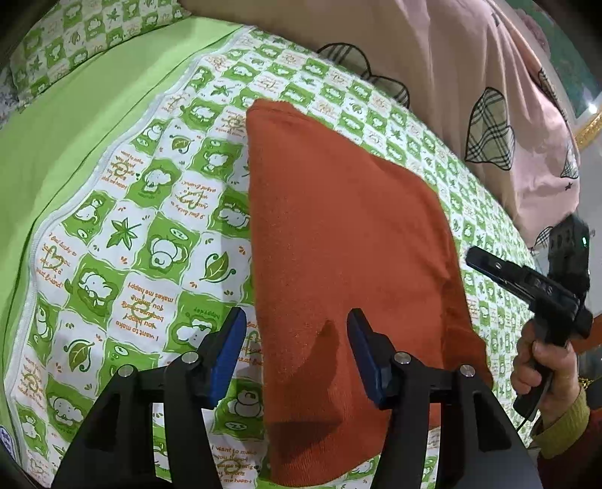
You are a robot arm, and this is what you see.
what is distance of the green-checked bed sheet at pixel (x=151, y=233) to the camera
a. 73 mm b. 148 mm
b
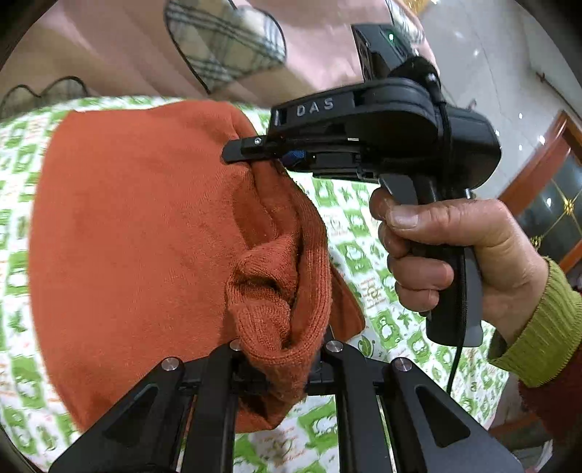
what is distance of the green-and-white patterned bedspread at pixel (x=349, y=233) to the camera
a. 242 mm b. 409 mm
a
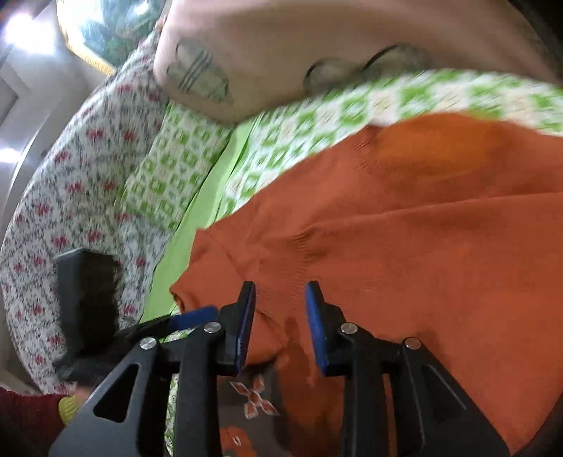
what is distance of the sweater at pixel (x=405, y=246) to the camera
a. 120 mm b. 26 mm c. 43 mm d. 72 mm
a
